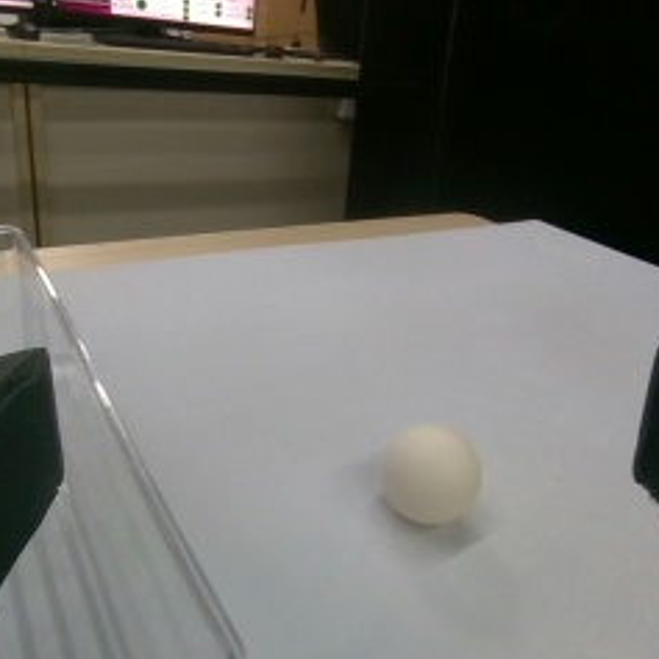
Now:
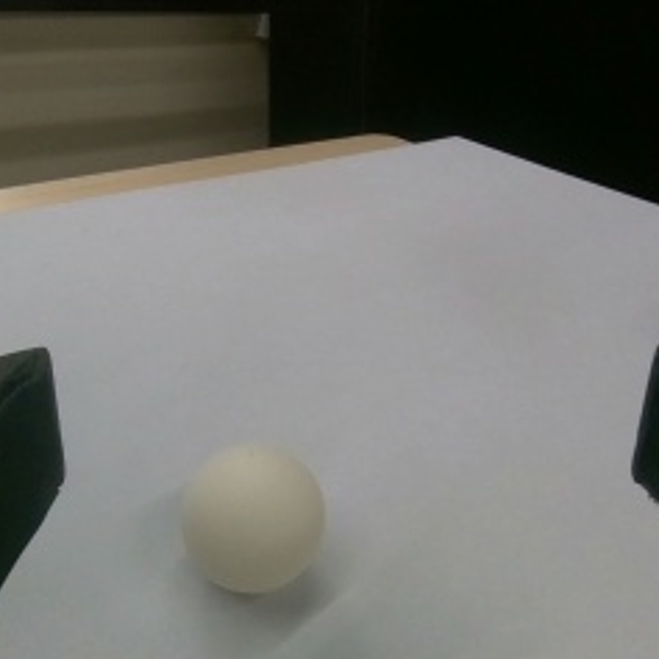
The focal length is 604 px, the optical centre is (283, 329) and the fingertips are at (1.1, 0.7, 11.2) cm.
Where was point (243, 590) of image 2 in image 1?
[421, 521]
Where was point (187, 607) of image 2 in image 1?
[380, 530]
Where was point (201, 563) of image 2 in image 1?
[391, 497]
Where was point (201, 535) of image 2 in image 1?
[393, 479]
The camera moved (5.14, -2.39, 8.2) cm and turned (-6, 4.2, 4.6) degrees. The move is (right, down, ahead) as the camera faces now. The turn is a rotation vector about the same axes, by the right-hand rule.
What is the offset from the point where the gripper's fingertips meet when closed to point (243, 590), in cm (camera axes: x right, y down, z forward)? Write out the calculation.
In image 1: (421, 521)
Lens distortion: small
With the camera's turn undone = (421, 521) rotated by (6, -4.2, -4.6) degrees = (384, 442)
Disparity in y = 442 − 590 = -148 px
Pixels from centre = 442 − 329 = 113 px
Depth = (focal length × move down − pixels from centre × move ahead) / disparity = (604 × (-2.39) − 113 × 8.2) / (-148) = (-1443.56 − 926.6) / (-148) = -2370.16 / (-148) = 16.0 cm
Right of the camera = (x − centre x) × depth / focal length = (243 − 283) × 16.0 / 604 = -1.1 cm
Down from the camera = (y − centre y) × depth / focal length = (590 − 329) × 16.0 / 604 = 6.9 cm
Offset = (right, down, depth) − fingertips = (-1.1, 6.9, 16.0) − (1.1, 0.7, 11.2) = (-2.2, 6.2, 4.8) cm
Would the fingertips close on that exact spot? no
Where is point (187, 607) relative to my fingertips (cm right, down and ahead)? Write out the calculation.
In image 1: (380, 530)
Lens distortion: small
With the camera's turn undone = (380, 530) rotated by (6, -4.2, -4.6) degrees = (346, 454)
Disparity in x = 346 − 187 = 159 px
Pixels from centre = 346 − 283 = 63 px
Depth = (focal length × move right − pixels from centre × move ahead) / disparity = (604 × 5.14 − 63 × 8.2) / 159 = (3104.56 − 516.6) / 159 = 2587.96 / 159 = 16.3 cm
Right of the camera = (x − centre x) × depth / focal length = (187 − 283) × 16.3 / 604 = -2.6 cm
Down from the camera = (y − centre y) × depth / focal length = (607 − 329) × 16.3 / 604 = 7.5 cm
Offset = (right, down, depth) − fingertips = (-2.6, 7.5, 16.3) − (1.1, 0.7, 11.2) = (-3.7, 6.8, 5.1) cm
Would the fingertips close on that exact spot? no
